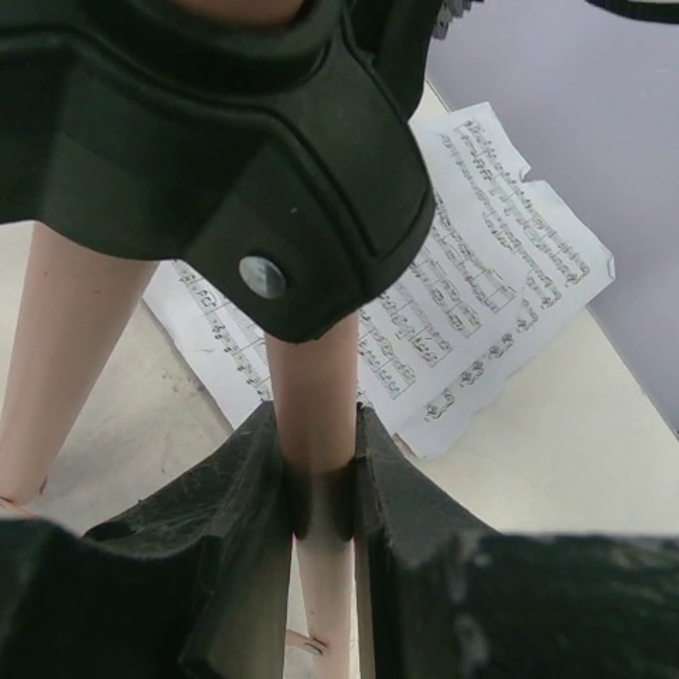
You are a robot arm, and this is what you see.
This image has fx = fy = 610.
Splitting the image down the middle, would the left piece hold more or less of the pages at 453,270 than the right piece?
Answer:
less
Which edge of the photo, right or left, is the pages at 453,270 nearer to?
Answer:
right
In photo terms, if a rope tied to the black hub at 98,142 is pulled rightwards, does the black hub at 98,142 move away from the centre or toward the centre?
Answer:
toward the centre
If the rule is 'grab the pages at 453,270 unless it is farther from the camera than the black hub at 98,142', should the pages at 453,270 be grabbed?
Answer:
no
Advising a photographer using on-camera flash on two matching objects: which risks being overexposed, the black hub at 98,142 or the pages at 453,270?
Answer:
the black hub
